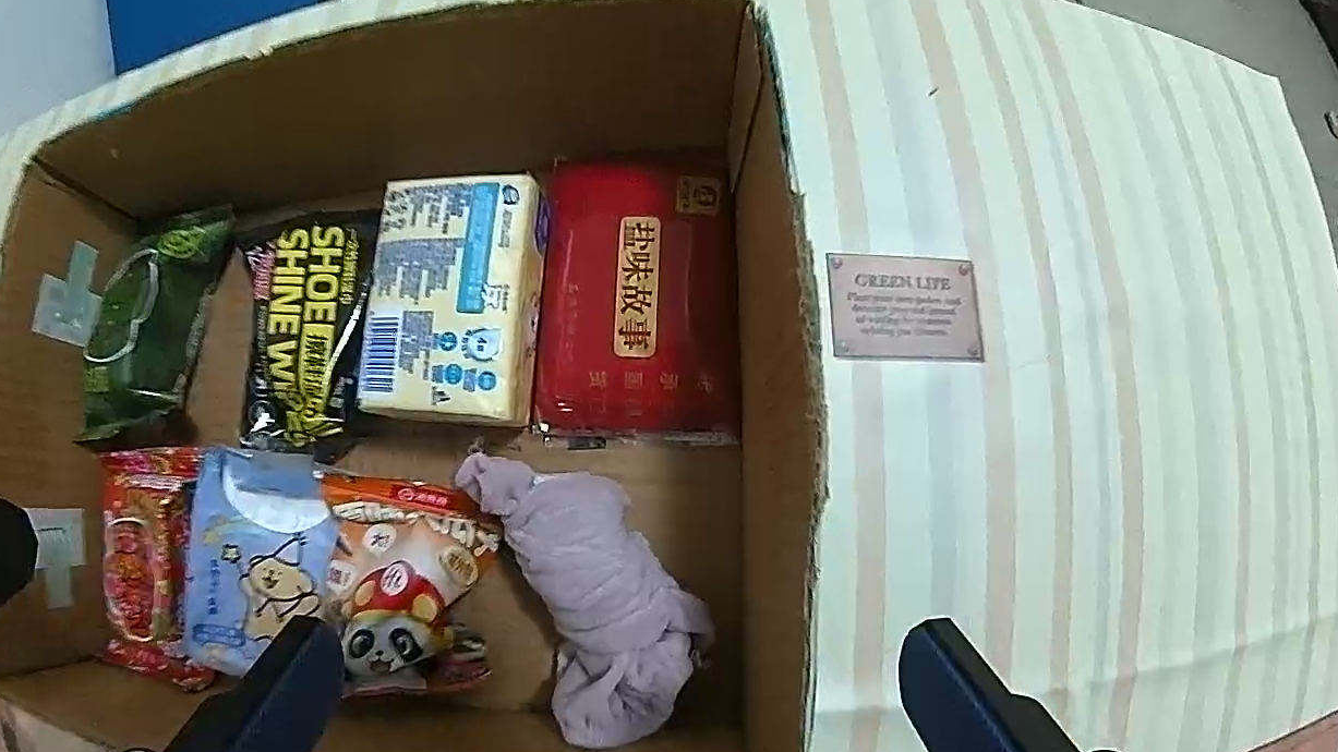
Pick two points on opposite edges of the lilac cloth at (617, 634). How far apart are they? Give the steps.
Real size ≈ 9.6 cm
Opposite edges: (551, 473), (657, 730)
Size in pixels = √((657 - 551)² + (730 - 473)²) = 278 px
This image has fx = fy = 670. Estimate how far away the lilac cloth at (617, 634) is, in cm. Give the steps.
Depth = focal length × real size / size in pixels = 670 × 9.6 / 278 = 23.1 cm
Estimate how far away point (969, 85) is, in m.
0.277
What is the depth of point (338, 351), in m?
0.255
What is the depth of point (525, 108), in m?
0.232
